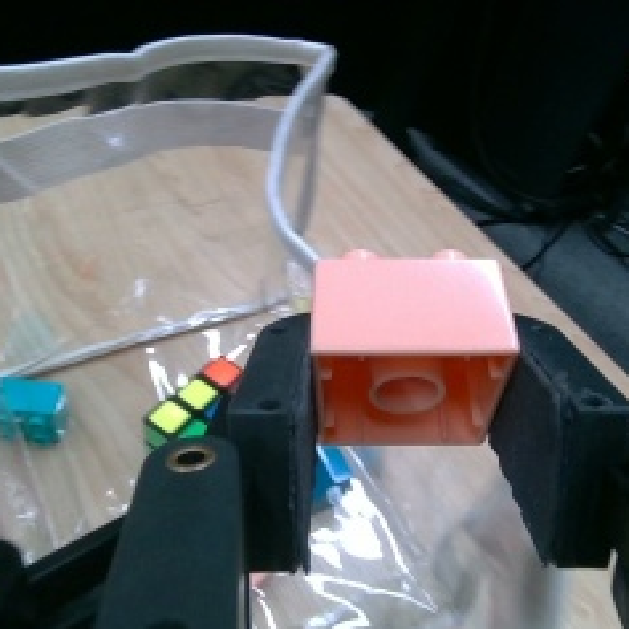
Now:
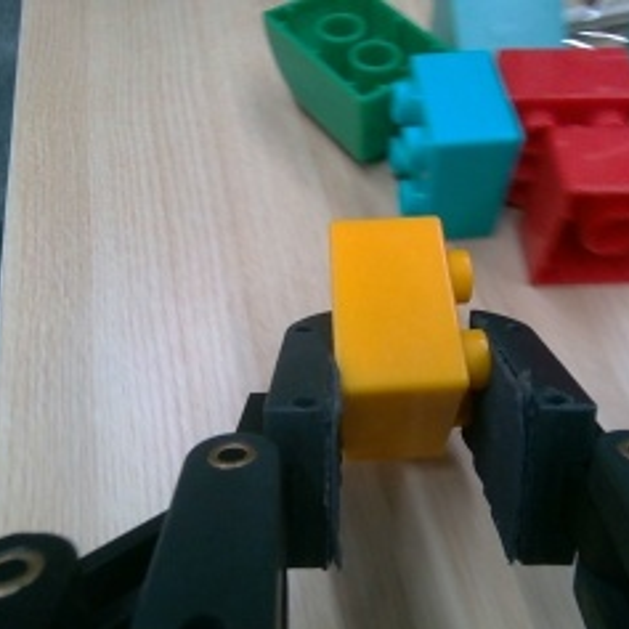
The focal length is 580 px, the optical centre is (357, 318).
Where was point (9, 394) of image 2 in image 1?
out of view
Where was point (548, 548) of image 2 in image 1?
on the gripper
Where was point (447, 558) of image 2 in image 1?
out of view
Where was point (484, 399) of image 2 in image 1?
on the gripper
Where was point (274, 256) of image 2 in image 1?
out of view
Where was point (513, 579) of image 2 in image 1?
out of view
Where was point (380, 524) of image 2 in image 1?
out of view
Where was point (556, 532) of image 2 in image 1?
on the gripper
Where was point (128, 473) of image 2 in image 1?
out of view
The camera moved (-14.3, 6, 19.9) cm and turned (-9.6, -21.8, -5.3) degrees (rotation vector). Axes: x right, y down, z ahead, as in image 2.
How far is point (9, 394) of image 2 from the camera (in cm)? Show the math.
Match in image 1: out of view, so can't triangulate
Depth by eye ≈ 12.5 cm
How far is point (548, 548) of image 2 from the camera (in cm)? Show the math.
Match in image 1: it moves with the camera, so can't triangulate
Depth by eye ≈ 7.6 cm
